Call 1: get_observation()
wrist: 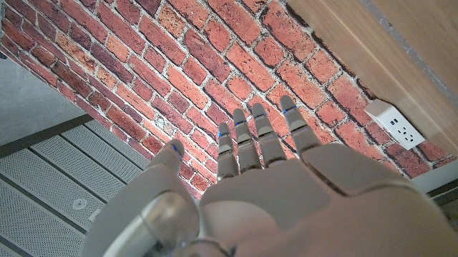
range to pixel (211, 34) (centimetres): 50.8
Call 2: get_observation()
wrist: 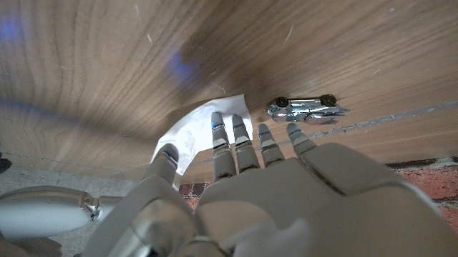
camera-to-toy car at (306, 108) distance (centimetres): 16.1
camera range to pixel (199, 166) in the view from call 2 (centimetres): 45.9
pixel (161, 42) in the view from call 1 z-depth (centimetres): 55.2
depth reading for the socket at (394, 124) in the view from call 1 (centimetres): 43.3
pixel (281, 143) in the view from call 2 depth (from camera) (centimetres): 28.7
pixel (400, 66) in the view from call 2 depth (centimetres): 12.8
